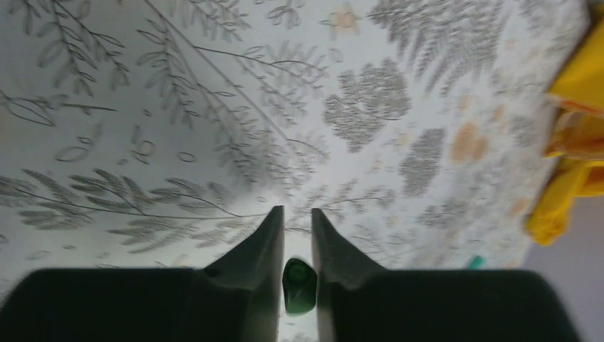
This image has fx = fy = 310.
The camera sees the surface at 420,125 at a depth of 22.6 cm.
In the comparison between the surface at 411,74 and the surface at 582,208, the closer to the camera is the surface at 411,74.
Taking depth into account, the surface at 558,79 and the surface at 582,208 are 43.0 cm apart.
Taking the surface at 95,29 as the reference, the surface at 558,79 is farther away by 25.4 cm.
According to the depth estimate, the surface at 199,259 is 15.4 cm from the camera.
